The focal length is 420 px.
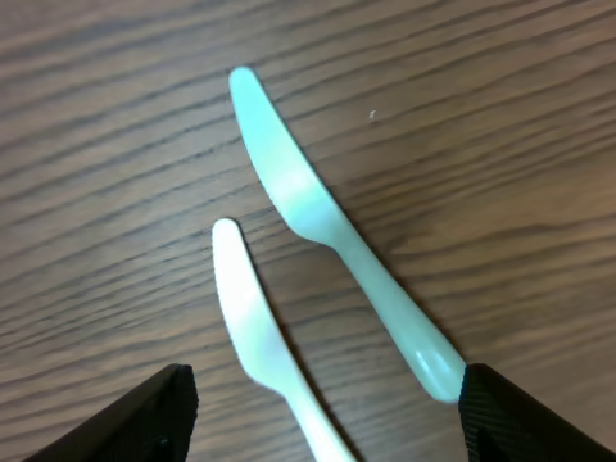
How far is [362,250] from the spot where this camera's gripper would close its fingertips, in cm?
9.2

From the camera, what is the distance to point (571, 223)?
0.598 feet

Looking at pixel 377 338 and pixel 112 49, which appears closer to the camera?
pixel 112 49

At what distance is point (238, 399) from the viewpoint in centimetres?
19.2

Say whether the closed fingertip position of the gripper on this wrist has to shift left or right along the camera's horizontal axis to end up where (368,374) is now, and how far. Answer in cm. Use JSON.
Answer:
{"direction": "right", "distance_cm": 2.5}

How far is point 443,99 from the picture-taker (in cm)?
17.1

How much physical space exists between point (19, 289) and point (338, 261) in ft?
0.45

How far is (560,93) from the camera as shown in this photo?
0.565 ft

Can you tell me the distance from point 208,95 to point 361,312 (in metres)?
0.11

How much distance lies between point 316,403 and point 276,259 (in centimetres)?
6.9

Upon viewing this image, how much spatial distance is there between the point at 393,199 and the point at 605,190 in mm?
96

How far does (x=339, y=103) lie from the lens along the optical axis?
0.17 meters

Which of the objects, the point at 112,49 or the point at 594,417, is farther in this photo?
the point at 594,417

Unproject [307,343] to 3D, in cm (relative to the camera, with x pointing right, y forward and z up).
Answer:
(0.0, 18.8, -5.1)

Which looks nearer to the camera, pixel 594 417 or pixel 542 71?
pixel 542 71

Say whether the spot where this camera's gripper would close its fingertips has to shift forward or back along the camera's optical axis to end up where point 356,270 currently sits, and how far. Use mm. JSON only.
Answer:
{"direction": "forward", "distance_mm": 87}

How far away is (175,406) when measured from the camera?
86 millimetres

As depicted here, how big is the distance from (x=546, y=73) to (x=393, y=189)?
3.16 inches

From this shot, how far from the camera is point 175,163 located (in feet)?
0.57

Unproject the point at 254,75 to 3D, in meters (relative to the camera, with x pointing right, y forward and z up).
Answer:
(-0.021, 0.167, 0.063)

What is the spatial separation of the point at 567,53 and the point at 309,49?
10.8cm

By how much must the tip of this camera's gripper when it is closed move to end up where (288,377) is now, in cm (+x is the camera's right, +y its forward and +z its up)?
(-1.2, 9.0, -3.1)

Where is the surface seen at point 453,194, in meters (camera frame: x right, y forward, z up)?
(0.063, 0.178, 0.016)

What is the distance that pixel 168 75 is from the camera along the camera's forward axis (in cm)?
16.7

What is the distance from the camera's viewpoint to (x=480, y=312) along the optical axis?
18.8 centimetres
